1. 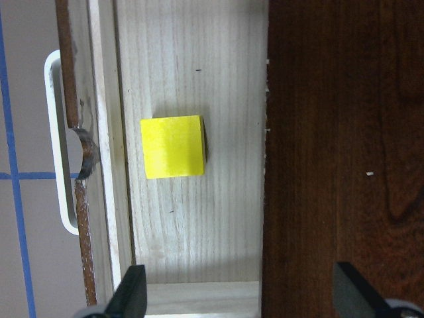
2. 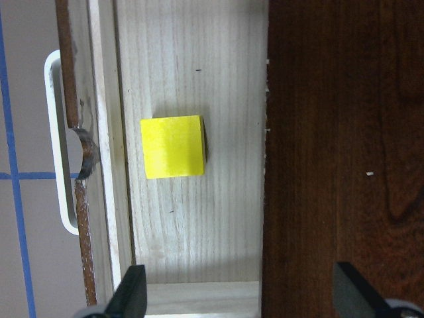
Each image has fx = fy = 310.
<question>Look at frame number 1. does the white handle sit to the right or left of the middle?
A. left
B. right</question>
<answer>A</answer>
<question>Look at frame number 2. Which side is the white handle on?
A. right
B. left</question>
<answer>B</answer>
